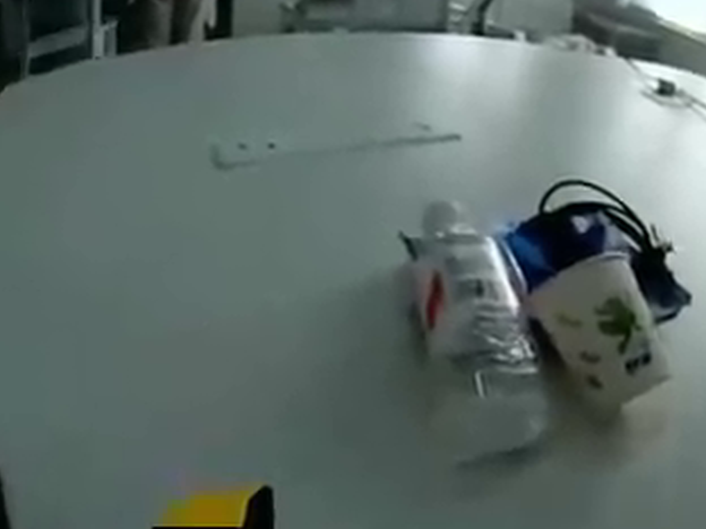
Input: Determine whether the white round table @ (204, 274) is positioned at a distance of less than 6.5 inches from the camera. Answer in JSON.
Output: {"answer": false}
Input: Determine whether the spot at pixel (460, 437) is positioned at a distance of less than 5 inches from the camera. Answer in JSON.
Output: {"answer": false}
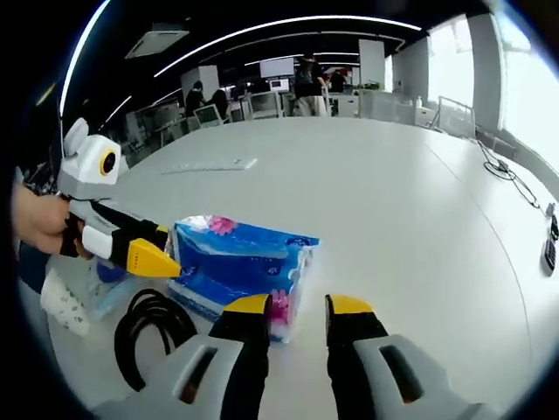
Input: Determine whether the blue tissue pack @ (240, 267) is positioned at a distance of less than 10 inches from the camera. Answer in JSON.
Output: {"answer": true}
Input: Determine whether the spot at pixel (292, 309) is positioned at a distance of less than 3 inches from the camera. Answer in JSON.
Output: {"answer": false}
